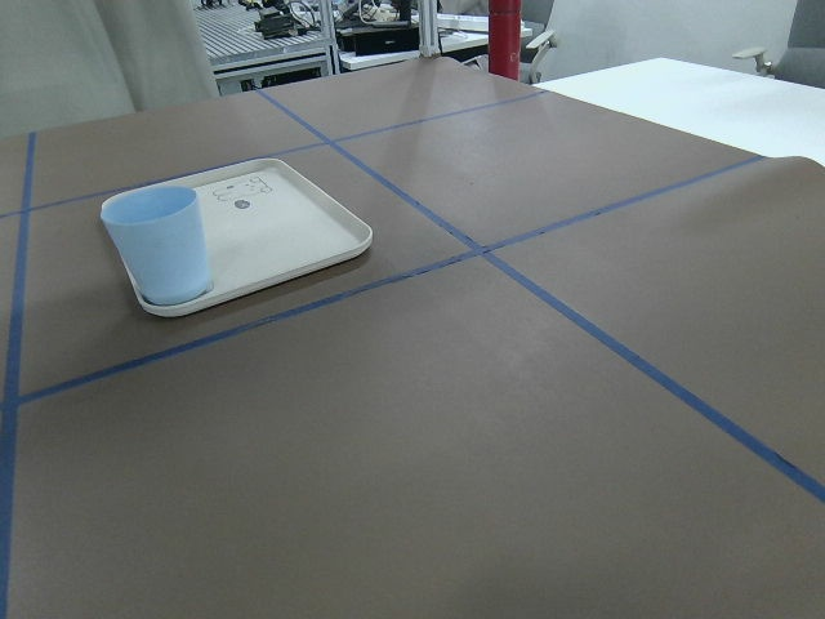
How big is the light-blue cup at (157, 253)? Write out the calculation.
Actual size: about 10.2 cm
Endpoints: (145, 188), (167, 305)
Size in the image = sqrt((167 - 145)^2 + (305 - 188)^2) = 119 px
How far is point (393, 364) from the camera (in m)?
0.429
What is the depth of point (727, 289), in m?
0.479
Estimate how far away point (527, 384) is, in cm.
40.1
